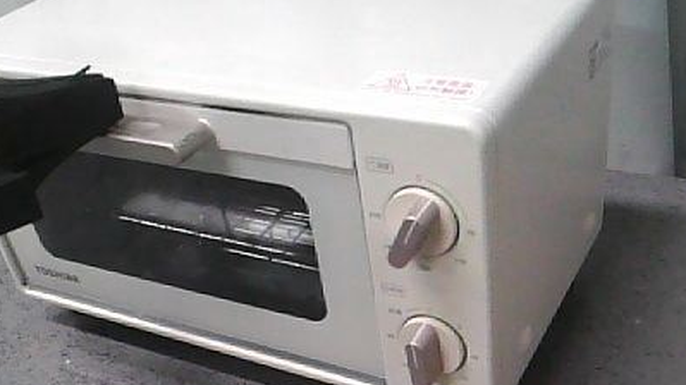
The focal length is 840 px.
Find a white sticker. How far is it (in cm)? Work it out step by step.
Location: (391, 81)
Endpoints: (369, 80), (482, 90)
Apparent size = √((482 − 369)² + (90 − 80)²) = 113 px
True size ≈ 5.3 cm
Distance = focal length × true size ÷ apparent size = 840 × 5.3 ÷ 113 = 39.4 cm
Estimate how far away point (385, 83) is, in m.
0.380
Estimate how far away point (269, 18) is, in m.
0.471
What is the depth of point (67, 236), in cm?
54.2
